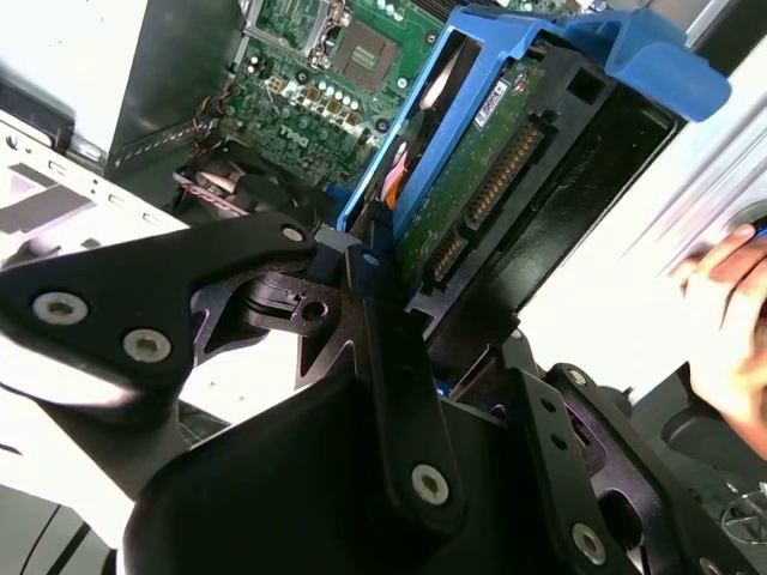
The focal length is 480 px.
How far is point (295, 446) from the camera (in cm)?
6.9
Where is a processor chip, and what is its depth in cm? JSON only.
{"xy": [366, 54], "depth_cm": 36.5}
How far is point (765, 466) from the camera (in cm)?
70.2
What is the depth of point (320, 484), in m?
0.066
